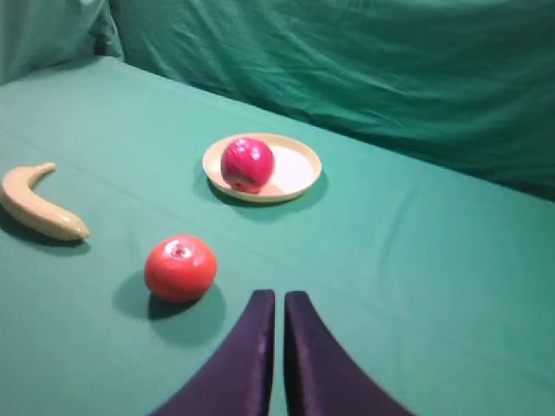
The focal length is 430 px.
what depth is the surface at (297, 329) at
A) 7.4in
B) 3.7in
B)
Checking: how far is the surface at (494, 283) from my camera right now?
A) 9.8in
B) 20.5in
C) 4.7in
B)
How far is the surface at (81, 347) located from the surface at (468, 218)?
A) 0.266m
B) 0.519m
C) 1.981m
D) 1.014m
B)
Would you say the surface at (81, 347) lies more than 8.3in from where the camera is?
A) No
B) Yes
B)
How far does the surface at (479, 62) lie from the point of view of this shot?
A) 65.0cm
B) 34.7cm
A)
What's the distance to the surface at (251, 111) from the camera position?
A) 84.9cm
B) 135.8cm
A)
